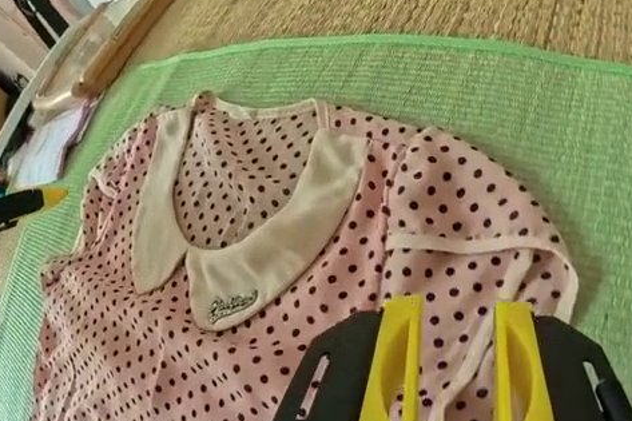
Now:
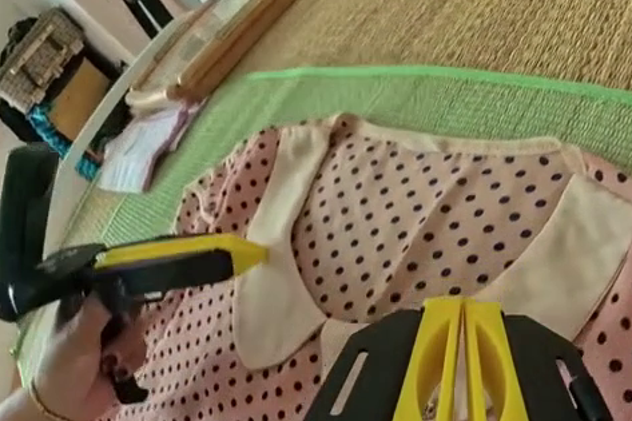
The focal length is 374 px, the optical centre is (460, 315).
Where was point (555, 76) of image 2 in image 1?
[352, 33]
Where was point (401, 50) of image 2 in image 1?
[252, 30]
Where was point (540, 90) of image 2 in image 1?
[340, 45]
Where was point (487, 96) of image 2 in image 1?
[304, 58]
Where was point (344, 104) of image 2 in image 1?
[208, 80]
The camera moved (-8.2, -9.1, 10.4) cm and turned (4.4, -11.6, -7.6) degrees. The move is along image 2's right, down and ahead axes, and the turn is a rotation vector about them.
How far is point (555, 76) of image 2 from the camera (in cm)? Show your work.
Match in image 1: (352, 33)
Lens distortion: too large to triangulate
Estimated depth ≈ 25.8 cm
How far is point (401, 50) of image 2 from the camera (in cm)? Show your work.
Match in image 1: (252, 30)
Lens distortion: too large to triangulate
Estimated depth ≈ 32.7 cm
